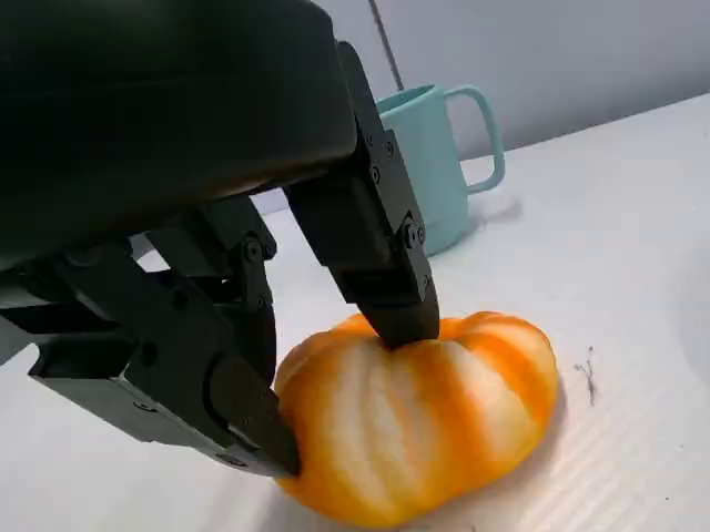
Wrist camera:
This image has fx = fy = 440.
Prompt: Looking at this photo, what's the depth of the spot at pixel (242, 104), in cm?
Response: 6.6 cm.

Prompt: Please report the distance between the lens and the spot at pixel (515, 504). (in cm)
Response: 13.4 cm.

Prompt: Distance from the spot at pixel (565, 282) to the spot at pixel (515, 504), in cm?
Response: 12.2 cm.

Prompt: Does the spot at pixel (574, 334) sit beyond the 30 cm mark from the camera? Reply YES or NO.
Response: NO.

